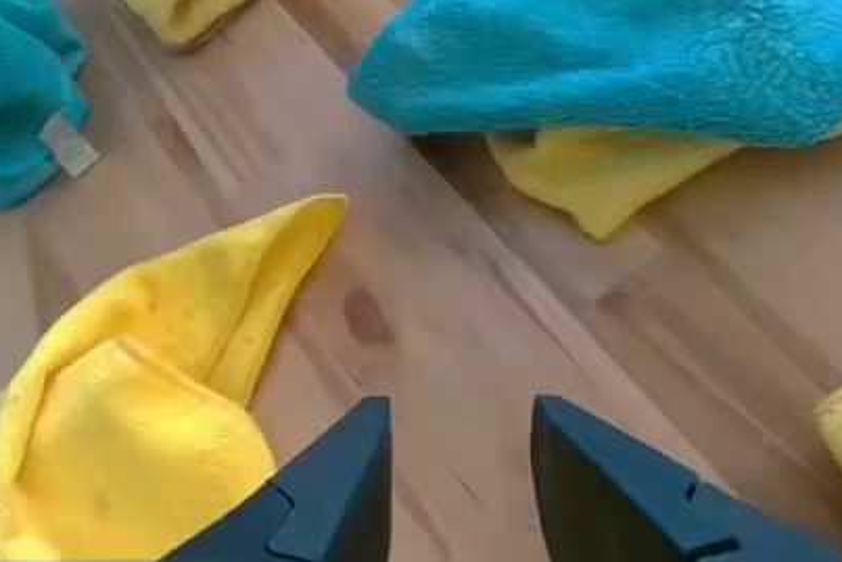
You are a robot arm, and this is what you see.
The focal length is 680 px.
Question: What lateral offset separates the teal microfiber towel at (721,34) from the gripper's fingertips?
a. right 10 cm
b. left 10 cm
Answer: a. right 10 cm

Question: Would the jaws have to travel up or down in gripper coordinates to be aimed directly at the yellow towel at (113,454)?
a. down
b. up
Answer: a. down

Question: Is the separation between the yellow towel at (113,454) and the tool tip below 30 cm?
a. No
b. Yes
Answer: b. Yes

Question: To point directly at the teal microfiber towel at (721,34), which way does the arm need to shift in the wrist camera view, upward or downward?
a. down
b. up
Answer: b. up

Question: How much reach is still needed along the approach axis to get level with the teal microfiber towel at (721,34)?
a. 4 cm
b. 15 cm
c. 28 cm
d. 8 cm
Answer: b. 15 cm

